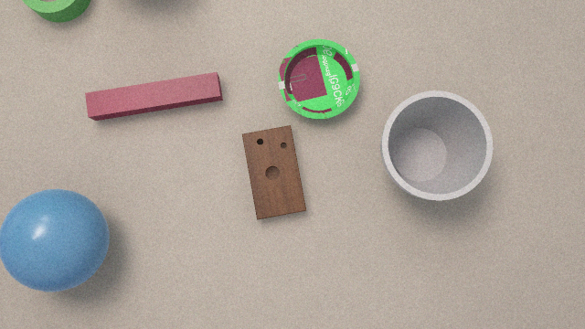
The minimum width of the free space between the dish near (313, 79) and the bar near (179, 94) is 4.2 cm.
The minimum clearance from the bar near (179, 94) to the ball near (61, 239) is 5.5 cm.
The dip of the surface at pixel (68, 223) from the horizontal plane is 38 deg.
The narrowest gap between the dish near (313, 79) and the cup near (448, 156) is 3.2 cm.
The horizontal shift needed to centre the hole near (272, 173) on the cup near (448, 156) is 10.7 cm.
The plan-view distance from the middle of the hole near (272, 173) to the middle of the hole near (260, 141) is 2.4 cm.
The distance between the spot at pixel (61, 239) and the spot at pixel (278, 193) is 14.3 cm.
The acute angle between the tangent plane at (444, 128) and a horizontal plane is 70 deg.
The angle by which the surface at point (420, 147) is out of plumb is 90 deg.
